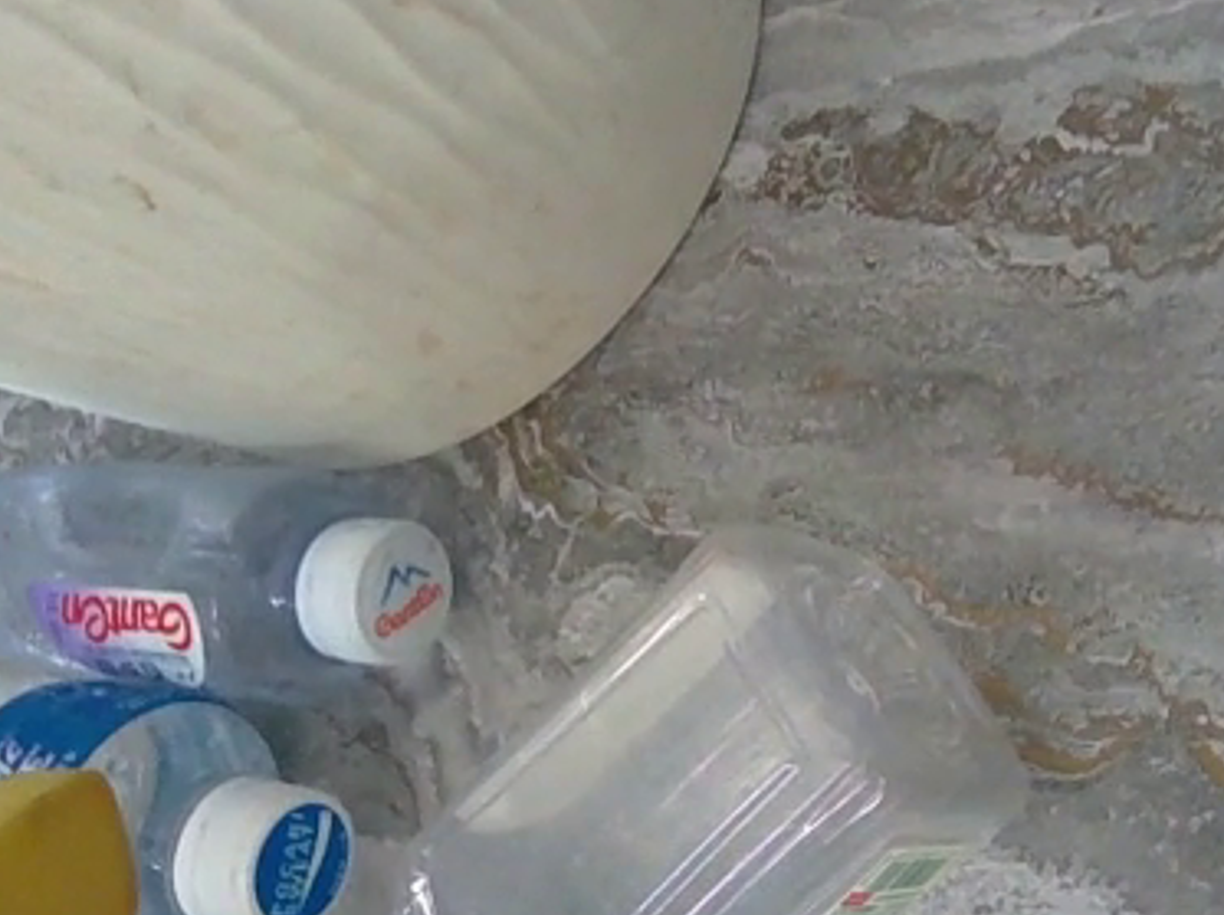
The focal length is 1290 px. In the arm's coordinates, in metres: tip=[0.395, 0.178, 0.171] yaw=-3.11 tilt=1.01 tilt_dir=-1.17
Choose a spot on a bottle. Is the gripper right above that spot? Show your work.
Bottle: at (762, 775)
Spot straight below the gripper: (1221, 906)
Offset right in the image ≈ -0.048 m
Offset up in the image ≈ 0.018 m
Image right, in the arm's axes = (cos(yaw), sin(yaw)) = (cos(-3.11), sin(-3.11)) = (-1.000, -0.032)
Image up, in the arm's axes = (-sin(yaw), cos(yaw)) = (0.032, -1.000)
Move = offset right · image right + offset up · image up = -0.048 · (-1.000, -0.032) + 0.018 · (0.032, -1.000) = (0.049, -0.016) m
Goal = tip + move = (0.395, 0.178) + (0.049, -0.016) = (0.444, 0.162) m
Distance to move = √(0.049² + (-0.016)²) = 0.052 m
Lined up (within 0.02 m)? 0.052 ≥ 0.02, so no
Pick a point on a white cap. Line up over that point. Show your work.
White cap: at (375, 572)
Spot straight below the gripper: (1221, 906)
Offset right in the image ≈ -0.156 m
Offset up in the image ≈ 0.072 m
Image right, in the arm's axes = (cos(yaw), sin(yaw)) = (cos(-3.11), sin(-3.11)) = (-1.000, -0.032)
Image up, in the arm's axes = (-sin(yaw), cos(yaw)) = (0.032, -1.000)
Move = offset right · image right + offset up · image up = -0.156 · (-1.000, -0.032) + 0.072 · (0.032, -1.000) = (0.158, -0.067) m
Goal = tip + move = (0.395, 0.178) + (0.158, -0.067) = (0.553, 0.111) m
Distance to move = √(0.158² + (-0.067)²) = 0.172 m
Lined up to begin with (within 0.02 m)? 0.172 ≥ 0.02, so no
